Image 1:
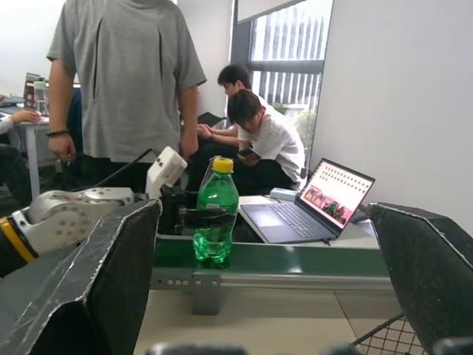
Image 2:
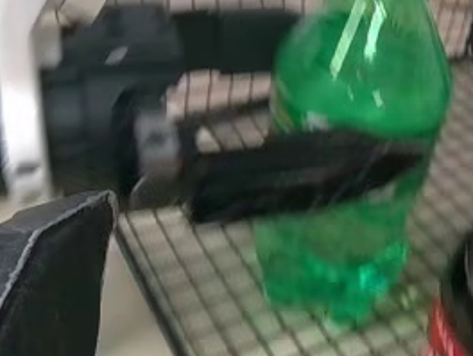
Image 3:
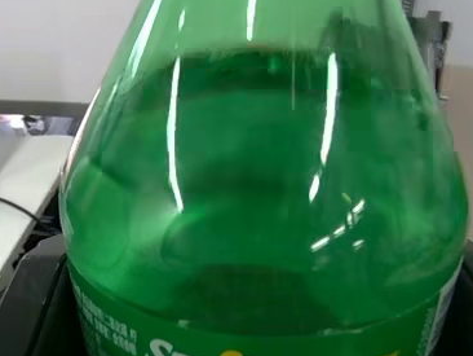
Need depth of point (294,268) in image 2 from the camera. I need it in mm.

276mm

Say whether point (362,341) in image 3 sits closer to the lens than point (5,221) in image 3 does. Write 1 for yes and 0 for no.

1

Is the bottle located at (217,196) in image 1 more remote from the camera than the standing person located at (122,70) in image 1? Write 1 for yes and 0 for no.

0

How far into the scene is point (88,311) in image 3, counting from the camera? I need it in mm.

64mm

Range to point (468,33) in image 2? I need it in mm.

441mm

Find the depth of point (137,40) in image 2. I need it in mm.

208mm

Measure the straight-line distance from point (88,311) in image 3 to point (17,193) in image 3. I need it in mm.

643mm

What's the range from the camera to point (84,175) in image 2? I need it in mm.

206mm

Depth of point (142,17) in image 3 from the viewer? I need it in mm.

72mm

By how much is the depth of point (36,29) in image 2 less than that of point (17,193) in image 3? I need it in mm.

456mm

